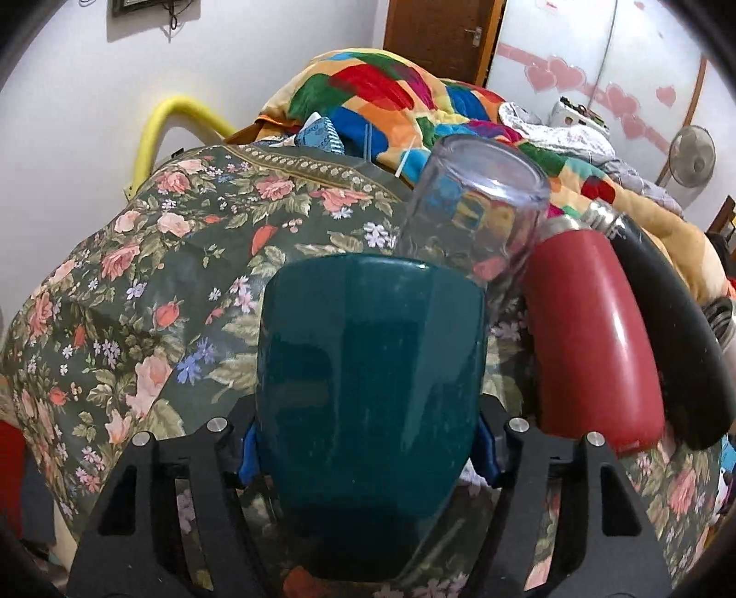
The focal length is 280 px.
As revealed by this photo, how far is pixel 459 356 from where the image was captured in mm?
71

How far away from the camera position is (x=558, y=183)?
1.474 ft

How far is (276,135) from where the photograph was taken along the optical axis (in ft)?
1.735

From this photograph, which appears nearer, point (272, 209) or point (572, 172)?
point (272, 209)

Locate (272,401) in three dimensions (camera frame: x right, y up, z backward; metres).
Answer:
(-0.027, -0.030, -0.073)

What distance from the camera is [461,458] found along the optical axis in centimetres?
7.1

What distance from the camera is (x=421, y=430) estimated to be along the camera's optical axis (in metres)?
0.064

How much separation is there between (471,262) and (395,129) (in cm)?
39.7

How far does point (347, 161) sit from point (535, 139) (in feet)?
1.834

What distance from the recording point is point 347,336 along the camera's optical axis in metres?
0.065

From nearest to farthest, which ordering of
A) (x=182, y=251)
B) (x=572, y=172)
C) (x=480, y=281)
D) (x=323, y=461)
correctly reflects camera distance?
(x=323, y=461)
(x=480, y=281)
(x=182, y=251)
(x=572, y=172)

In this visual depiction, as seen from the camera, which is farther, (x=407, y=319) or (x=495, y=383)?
(x=495, y=383)

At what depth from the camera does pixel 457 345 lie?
0.232 ft

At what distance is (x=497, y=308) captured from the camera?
5.50 inches

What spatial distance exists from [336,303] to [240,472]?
0.055 meters

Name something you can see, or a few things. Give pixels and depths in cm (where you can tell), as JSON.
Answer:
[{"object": "dark green cup", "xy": [370, 396], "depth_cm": 6.3}, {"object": "clear glass", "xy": [474, 216]}, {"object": "floral bedspread", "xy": [152, 285], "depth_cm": 16.3}, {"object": "red bottle", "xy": [588, 331], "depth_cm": 8.4}]

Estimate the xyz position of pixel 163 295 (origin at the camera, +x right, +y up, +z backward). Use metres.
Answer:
(-0.143, 0.001, -0.160)

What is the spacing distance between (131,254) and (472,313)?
264mm
